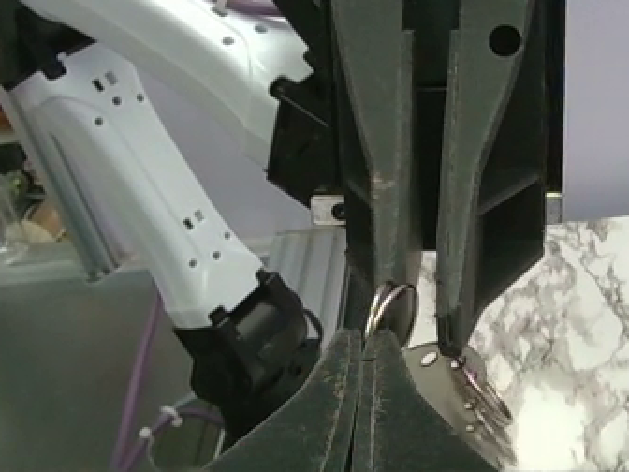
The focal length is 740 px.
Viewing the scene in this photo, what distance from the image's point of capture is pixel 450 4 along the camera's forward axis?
0.202 m

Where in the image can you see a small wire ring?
(392, 306)

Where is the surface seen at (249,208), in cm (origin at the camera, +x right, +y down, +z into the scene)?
(-7.1, -3.1, 85.4)

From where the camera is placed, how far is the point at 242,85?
35.6cm

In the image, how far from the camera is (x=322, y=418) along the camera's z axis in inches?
3.81

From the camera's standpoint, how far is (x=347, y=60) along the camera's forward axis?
0.188 metres

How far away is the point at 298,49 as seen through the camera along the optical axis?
1.180 feet

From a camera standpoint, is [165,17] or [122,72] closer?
[165,17]

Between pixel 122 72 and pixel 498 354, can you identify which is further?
pixel 498 354

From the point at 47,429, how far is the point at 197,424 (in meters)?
0.145

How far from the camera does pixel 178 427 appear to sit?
0.650 metres

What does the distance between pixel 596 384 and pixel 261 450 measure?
55.2 centimetres

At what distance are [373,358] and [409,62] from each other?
9.1cm

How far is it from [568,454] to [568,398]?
0.056 metres

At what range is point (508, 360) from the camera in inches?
24.55

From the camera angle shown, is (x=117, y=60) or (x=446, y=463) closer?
(x=446, y=463)

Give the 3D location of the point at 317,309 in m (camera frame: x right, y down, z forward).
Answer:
(0.004, 0.074, 0.739)

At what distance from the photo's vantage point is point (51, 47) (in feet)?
1.484
